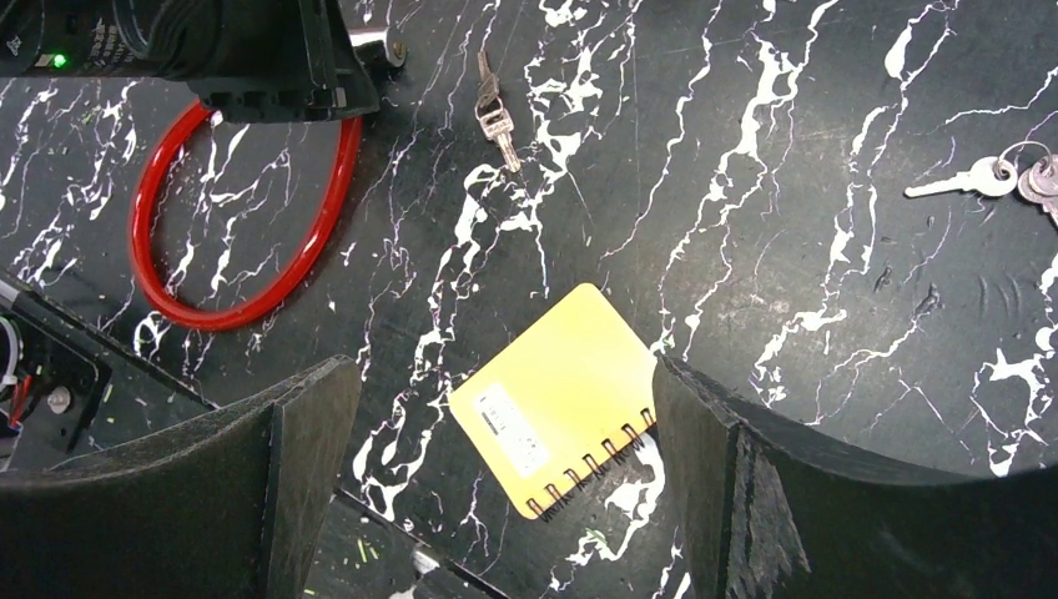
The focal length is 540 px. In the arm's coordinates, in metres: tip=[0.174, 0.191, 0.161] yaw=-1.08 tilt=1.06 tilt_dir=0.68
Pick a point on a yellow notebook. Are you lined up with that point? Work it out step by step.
Yellow notebook: pixel (567, 399)
Spot straight below the gripper: (597, 379)
Offset right in the picture ≈ -0.016 m
Offset up in the picture ≈ -0.011 m
Picture right, in the arm's axes = (cos(yaw), sin(yaw)) = (cos(-1.08), sin(-1.08)) = (0.471, -0.882)
Picture up, in the arm's axes = (-sin(yaw), cos(yaw)) = (0.882, 0.471)
Move = offset right · picture right + offset up · picture up = -0.016 · (0.471, -0.882) + (-0.011) · (0.882, 0.471) = (-0.017, 0.009) m
New position = tip + move = (0.174, 0.191) + (-0.017, 0.009) = (0.157, 0.200) m
Distance to move = √((-0.017)² + 0.009²) = 0.019 m
Lined up (within 0.02 m)? 0.019 < 0.02, so yes
